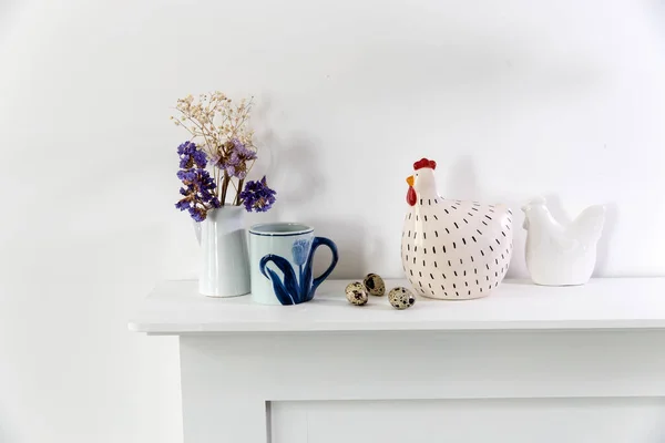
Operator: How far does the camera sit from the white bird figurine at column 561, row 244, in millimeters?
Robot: 1166mm
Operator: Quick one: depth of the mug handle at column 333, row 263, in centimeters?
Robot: 115.9cm
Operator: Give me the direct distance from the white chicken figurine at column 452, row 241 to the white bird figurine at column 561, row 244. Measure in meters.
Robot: 0.152m
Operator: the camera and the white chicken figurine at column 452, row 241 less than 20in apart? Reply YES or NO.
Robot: NO
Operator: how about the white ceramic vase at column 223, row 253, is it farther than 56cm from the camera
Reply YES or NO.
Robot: YES
